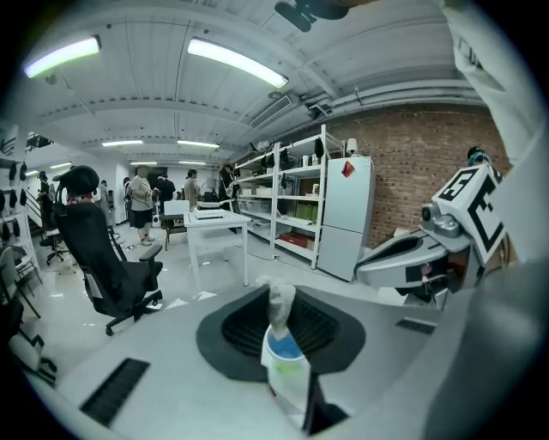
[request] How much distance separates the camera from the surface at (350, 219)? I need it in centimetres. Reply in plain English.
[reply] The surface at (350, 219) is at a depth of 137 centimetres.
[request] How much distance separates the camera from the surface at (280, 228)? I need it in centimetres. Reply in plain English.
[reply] The surface at (280, 228) is at a depth of 273 centimetres.
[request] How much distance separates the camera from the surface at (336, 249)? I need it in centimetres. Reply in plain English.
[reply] The surface at (336, 249) is at a depth of 153 centimetres.
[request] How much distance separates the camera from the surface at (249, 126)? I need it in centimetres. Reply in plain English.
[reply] The surface at (249, 126) is at a depth of 261 centimetres.
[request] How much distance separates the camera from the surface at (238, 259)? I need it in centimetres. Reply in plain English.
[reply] The surface at (238, 259) is at a depth of 201 centimetres.
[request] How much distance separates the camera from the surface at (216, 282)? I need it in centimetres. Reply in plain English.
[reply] The surface at (216, 282) is at a depth of 141 centimetres.
